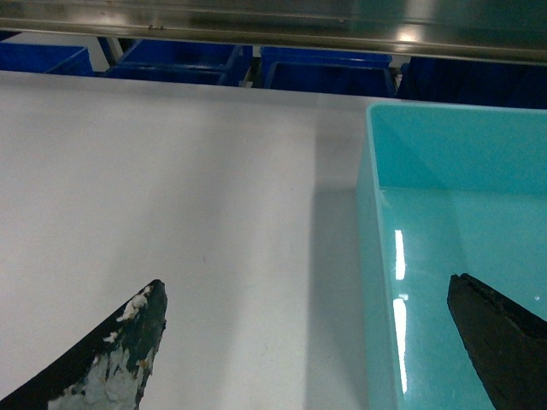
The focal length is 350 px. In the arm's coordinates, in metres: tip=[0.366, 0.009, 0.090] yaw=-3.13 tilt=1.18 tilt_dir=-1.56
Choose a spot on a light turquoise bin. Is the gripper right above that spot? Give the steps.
Light turquoise bin: at (453, 183)
Spot straight below the gripper: (297, 397)
Offset right in the picture ≈ 0.163 m
Offset up in the picture ≈ 0.186 m
Picture right, in the arm's axes = (cos(yaw), sin(yaw)) = (cos(-3.13), sin(-3.13)) = (-1.000, -0.012)
Picture up, in the arm's axes = (-sin(yaw), cos(yaw)) = (0.012, -1.000)
Move = offset right × picture right + offset up × picture up = 0.163 × (-1.000, -0.012) + 0.186 × (0.012, -1.000) = (-0.161, -0.188) m
Target = tip + move = (0.366, 0.009) + (-0.161, -0.188) = (0.205, -0.179) m
Length of the move = √((-0.161)² + (-0.188)²) = 0.248 m
Lined up (within 0.02 m)? 0.248 ≥ 0.02, so no
